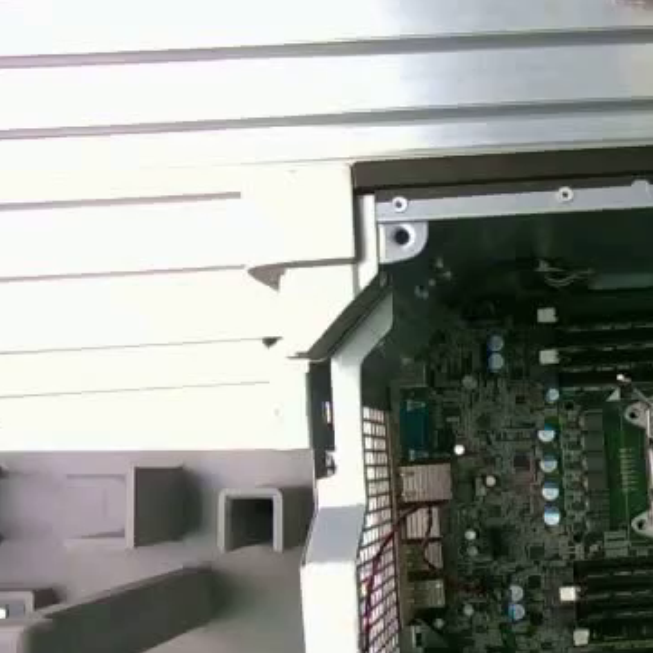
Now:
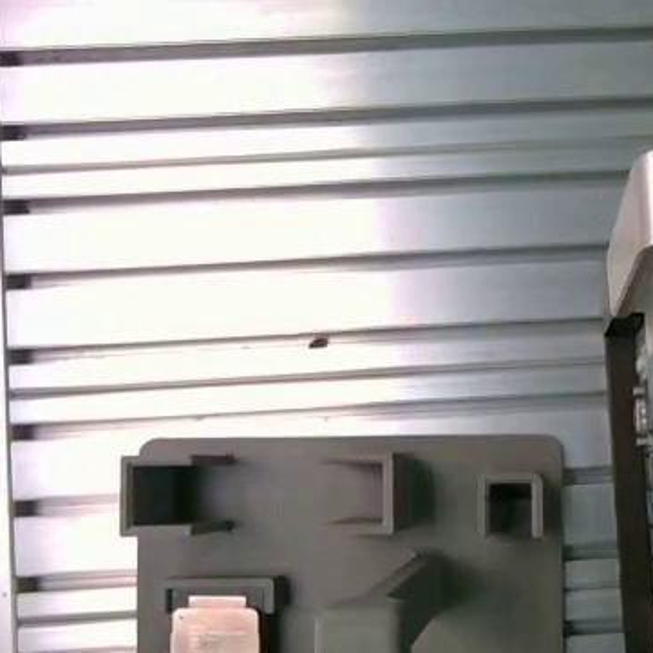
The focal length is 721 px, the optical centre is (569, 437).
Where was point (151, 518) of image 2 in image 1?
out of view
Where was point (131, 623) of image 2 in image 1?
out of view
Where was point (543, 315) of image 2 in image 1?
hidden
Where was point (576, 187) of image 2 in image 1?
hidden
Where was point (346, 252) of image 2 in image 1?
[120, 266]
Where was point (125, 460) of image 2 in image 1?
out of view
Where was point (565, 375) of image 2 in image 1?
hidden
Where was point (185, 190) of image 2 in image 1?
out of view
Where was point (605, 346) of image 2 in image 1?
hidden
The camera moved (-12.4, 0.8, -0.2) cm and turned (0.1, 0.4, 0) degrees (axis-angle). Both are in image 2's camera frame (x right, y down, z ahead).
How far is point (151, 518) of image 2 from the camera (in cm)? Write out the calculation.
Same point in image 1: out of view, so can't triangulate
Estimated depth ≈ 34.2 cm
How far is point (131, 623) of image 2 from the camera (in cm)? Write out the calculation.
Same point in image 1: out of view, so can't triangulate
Estimated depth ≈ 37.2 cm
